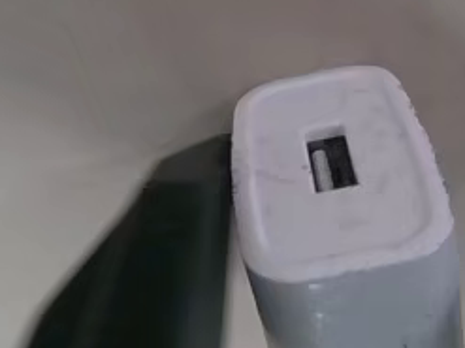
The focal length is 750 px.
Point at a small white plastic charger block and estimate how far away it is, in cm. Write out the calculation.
Pixel: (339, 192)
Edges: (262, 317), (459, 266)
Span in the image = √((459 - 262)² + (317 - 266)²) = 203 px
Physical span ≈ 2.3 cm
Depth = focal length × physical span / span in the image = 750 × 2.3 / 203 = 8.5 cm
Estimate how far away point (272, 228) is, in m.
0.082
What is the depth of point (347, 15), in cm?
9.9
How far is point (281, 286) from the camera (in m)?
0.079
